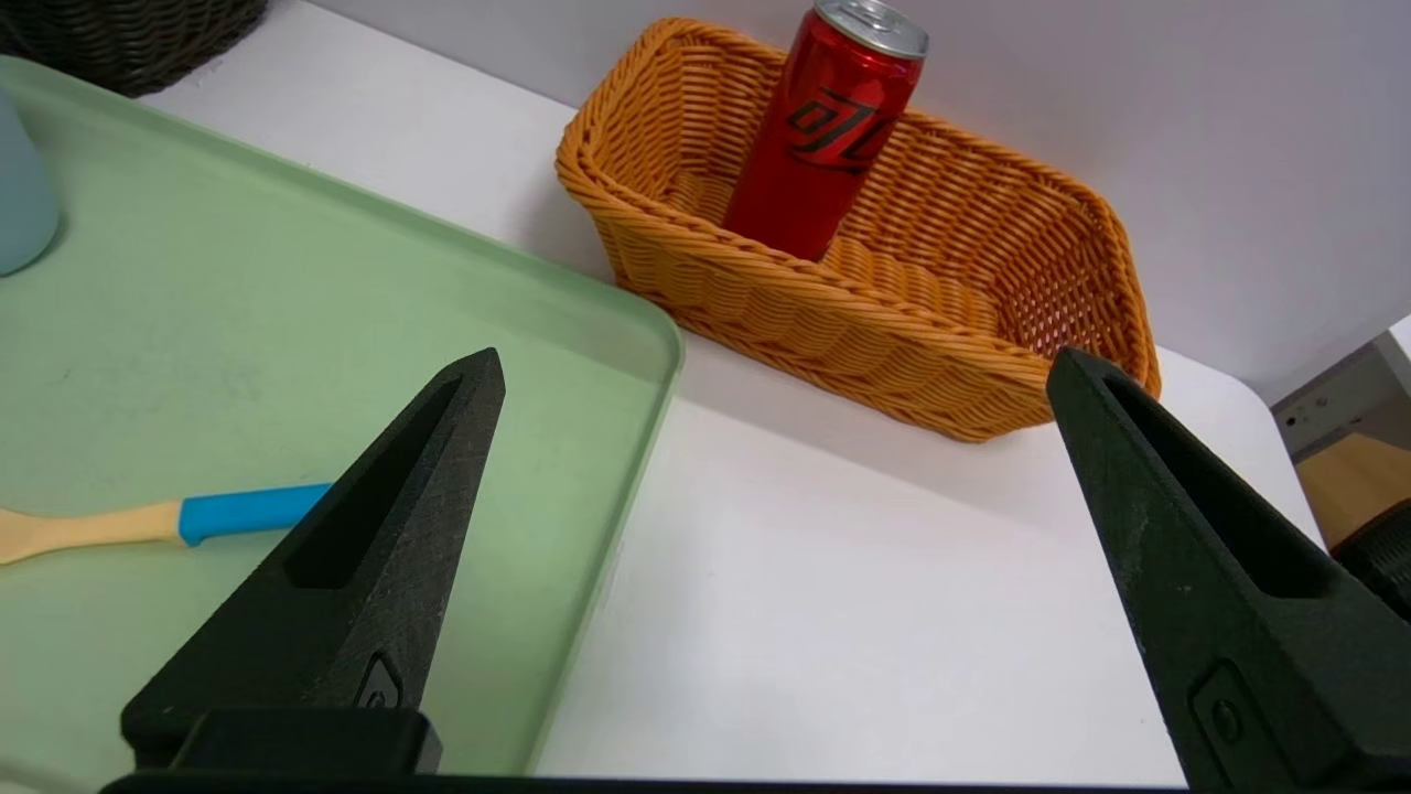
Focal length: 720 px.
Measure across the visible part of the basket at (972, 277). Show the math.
Physical size ≈ 29.2 cm
Edges: (573, 121), (1158, 373)
Apparent size = √((1158 - 573)² + (373 - 121)²) = 637 px
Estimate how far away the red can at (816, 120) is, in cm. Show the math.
Physical size ≈ 5.2 cm
Edges: (770, 102), (881, 147)
Apparent size = √((881 - 770)² + (147 - 102)²) = 120 px
Distance = focal length × physical size / apparent size = 720 × 5.2 / 120 = 31.2 cm
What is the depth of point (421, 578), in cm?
8.6
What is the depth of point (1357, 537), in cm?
133.5
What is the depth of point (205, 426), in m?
0.275
